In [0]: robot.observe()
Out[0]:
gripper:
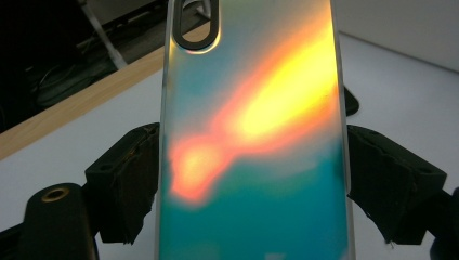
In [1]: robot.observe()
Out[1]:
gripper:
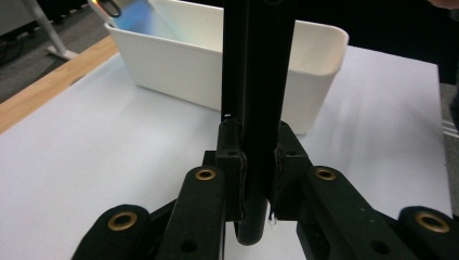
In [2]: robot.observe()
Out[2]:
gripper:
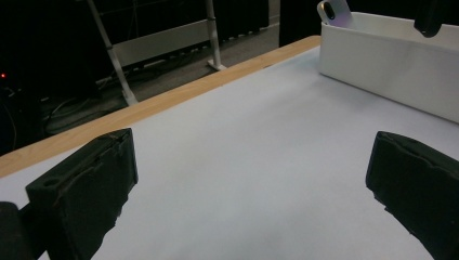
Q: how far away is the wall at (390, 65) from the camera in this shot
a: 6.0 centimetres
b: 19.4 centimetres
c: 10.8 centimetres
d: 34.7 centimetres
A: d
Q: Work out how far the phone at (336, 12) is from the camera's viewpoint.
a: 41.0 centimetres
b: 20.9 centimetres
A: a
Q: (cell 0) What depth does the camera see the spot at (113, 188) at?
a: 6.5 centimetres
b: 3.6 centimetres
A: a
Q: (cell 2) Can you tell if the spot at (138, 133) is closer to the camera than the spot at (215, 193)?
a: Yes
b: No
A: b
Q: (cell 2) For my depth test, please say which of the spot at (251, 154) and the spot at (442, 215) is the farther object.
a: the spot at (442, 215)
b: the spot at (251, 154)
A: b
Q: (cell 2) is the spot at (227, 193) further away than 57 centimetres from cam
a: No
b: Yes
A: a
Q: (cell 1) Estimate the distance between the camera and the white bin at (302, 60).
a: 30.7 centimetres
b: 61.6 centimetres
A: a
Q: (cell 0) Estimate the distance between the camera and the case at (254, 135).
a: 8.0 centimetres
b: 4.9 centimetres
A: a
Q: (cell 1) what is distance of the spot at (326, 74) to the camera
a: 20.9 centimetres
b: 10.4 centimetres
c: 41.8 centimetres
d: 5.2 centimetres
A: a
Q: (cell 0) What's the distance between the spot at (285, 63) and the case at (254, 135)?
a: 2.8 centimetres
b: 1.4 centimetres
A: a
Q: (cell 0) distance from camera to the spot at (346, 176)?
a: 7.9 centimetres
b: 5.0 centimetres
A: a
